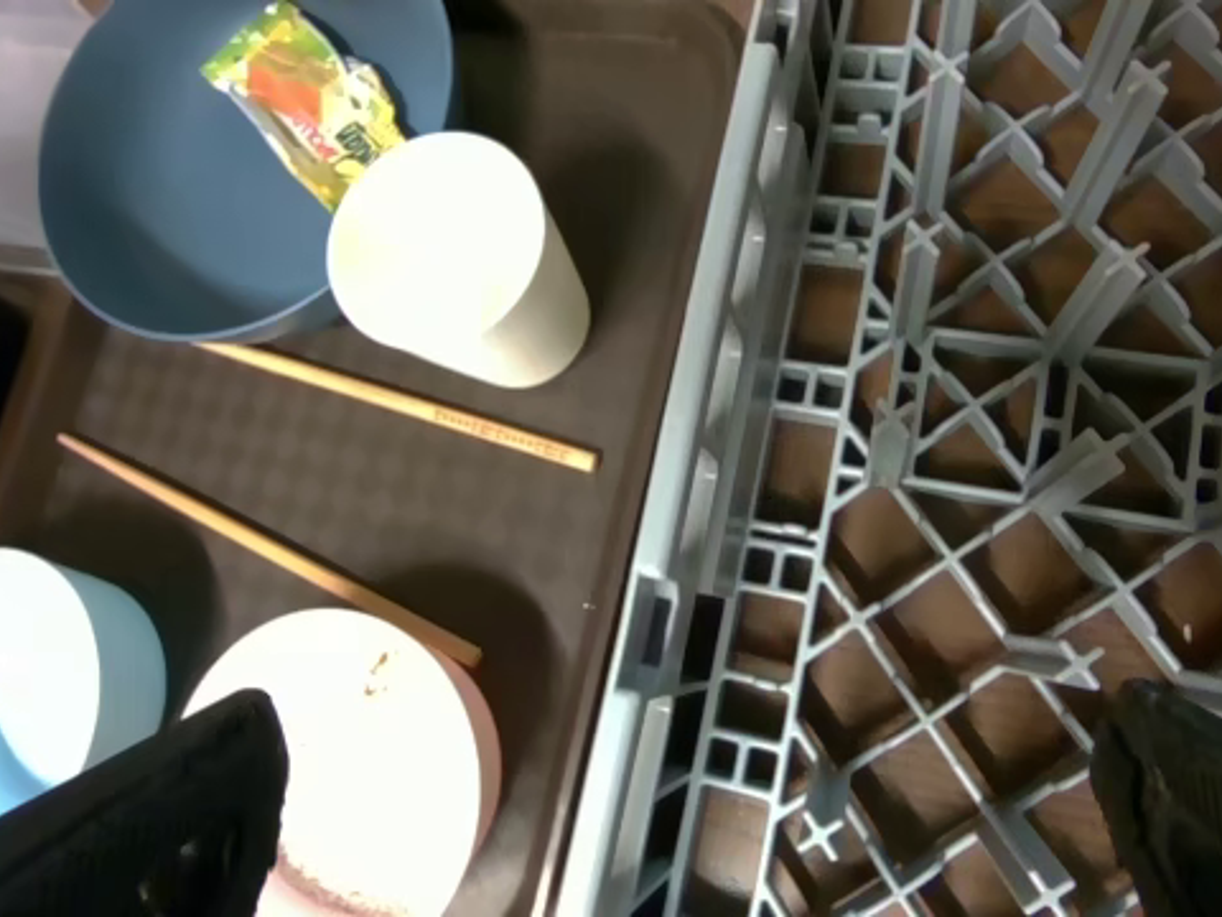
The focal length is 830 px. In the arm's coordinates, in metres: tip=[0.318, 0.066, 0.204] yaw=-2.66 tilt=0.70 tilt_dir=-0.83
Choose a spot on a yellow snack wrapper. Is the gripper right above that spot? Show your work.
Yellow snack wrapper: at (309, 92)
Spot straight below the gripper: (805, 693)
Offset right in the picture ≈ -0.218 m
Offset up in the picture ≈ 0.266 m
Picture right, in the arm's axes = (cos(yaw), sin(yaw)) = (cos(-2.66), sin(-2.66)) = (-0.886, -0.463)
Picture up, in the arm's axes = (-sin(yaw), cos(yaw)) = (0.463, -0.886)
Move = offset right · picture right + offset up · picture up = -0.218 · (-0.886, -0.463) + 0.266 · (0.463, -0.886) = (0.316, -0.135) m
Goal = tip + move = (0.318, 0.066) + (0.316, -0.135) = (0.634, -0.069) m
Distance to move = √(0.316² + (-0.135)²) = 0.344 m
Lined up (within 0.02 m)? 0.344 ≥ 0.02, so no
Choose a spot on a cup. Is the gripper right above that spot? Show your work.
Cup: at (456, 281)
Spot straight below the gripper: (805, 693)
Offset right in the picture ≈ -0.108 m
Offset up in the picture ≈ 0.137 m
Picture right, in the arm's axes = (cos(yaw), sin(yaw)) = (cos(-2.66), sin(-2.66)) = (-0.886, -0.463)
Picture up, in the arm's axes = (-sin(yaw), cos(yaw)) = (0.463, -0.886)
Move = offset right · picture right + offset up · picture up = -0.108 · (-0.886, -0.463) + 0.137 · (0.463, -0.886) = (0.159, -0.071) m
Goal = tip + move = (0.318, 0.066) + (0.159, -0.071) = (0.477, -0.005) m
Distance to move = √(0.159² + (-0.071)²) = 0.174 m
Lined up (within 0.02 m)? 0.174 ≥ 0.02, so no
